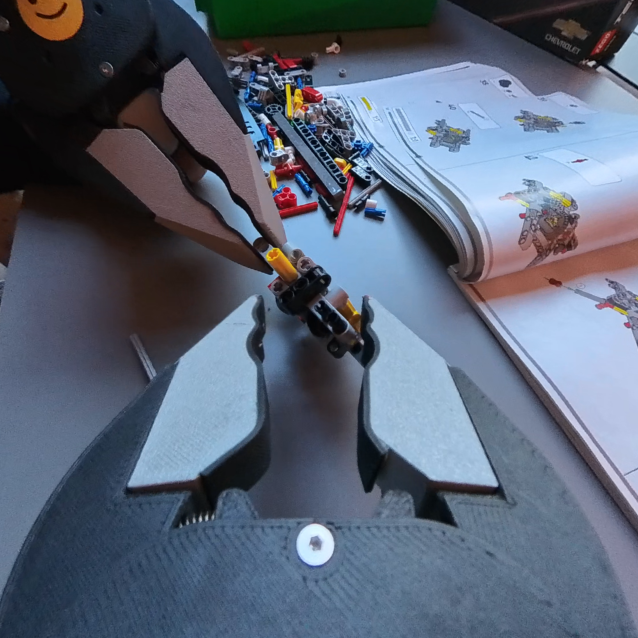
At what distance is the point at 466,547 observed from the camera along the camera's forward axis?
49 mm

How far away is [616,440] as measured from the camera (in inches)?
6.20

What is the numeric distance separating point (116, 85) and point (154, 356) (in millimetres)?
134

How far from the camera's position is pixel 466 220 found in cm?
19.7

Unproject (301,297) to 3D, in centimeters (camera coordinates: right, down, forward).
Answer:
(-0.8, -0.9, 13.9)

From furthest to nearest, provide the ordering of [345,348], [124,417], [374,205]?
[374,205] → [345,348] → [124,417]

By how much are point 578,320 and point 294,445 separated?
184mm

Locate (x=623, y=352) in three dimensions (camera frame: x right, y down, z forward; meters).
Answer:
(0.174, 0.020, 0.182)

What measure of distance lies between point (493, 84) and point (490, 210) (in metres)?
0.25

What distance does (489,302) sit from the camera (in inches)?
7.83

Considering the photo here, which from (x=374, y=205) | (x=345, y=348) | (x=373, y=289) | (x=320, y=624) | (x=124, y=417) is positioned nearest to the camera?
(x=320, y=624)

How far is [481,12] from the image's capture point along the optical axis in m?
0.43

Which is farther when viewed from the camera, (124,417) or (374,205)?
(374,205)

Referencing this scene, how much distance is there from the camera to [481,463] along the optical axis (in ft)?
0.22

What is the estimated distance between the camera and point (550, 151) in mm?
231

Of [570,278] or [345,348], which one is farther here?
[570,278]

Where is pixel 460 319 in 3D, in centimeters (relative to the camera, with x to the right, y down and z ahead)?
(8.8, 0.1, 19.8)

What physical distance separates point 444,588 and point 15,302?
0.26m

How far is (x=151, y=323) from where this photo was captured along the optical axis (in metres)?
0.19

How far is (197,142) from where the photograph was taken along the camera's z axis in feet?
0.51

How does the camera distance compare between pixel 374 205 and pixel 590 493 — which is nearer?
pixel 590 493

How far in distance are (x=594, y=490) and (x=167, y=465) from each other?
0.631 feet

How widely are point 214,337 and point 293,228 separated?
0.495 feet
